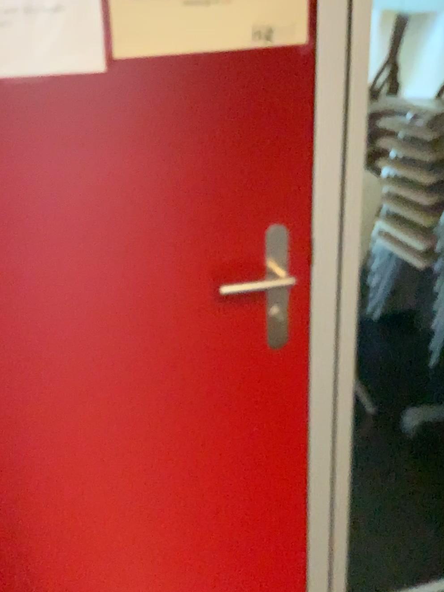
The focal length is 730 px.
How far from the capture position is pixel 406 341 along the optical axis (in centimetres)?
322

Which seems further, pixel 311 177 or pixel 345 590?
pixel 345 590

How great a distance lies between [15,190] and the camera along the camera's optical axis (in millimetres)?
1064

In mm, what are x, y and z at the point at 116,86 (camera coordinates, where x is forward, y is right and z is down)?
(1058, -152, -303)

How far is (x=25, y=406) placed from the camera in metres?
1.20

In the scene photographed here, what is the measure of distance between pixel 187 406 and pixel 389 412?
1.64 meters

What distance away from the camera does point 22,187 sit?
1.07m

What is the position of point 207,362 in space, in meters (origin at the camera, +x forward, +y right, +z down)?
(1.28, -0.03, 0.12)

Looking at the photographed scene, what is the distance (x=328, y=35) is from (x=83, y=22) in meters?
0.38

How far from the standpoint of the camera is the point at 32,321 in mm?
1147

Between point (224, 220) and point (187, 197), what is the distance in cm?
8

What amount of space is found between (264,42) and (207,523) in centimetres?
89

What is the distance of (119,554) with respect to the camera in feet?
4.51

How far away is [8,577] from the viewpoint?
1310mm

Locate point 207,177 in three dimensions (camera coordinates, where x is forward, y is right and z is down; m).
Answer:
(1.16, -0.02, -0.19)

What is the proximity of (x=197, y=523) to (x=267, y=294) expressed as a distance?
0.48 meters

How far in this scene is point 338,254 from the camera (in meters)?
1.28

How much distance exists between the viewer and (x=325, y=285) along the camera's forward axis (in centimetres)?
130

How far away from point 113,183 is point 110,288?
170 millimetres
